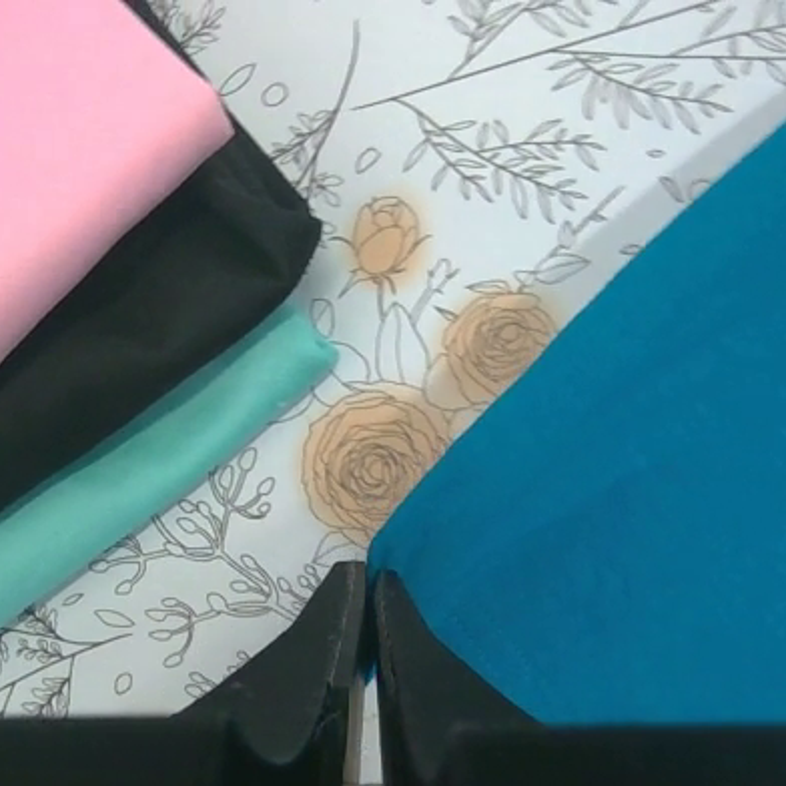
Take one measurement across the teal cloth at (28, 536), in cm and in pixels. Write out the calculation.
True span ≈ 2.3 cm
Opposite edges: (9, 510), (63, 582)
Span in pixels = √((63 - 9)² + (582 - 510)²) = 90 px
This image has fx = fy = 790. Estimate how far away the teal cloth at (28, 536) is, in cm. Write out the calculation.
Distance = focal length · true span / span in pixels = 790 · 2.3 / 90 = 20.2 cm
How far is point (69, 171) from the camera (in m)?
0.154
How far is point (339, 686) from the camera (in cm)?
8.8
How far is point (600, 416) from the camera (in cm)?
16.3
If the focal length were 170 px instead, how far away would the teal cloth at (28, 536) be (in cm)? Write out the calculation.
Distance = focal length · true span / span in pixels = 170 · 2.3 / 90 = 4.3 cm
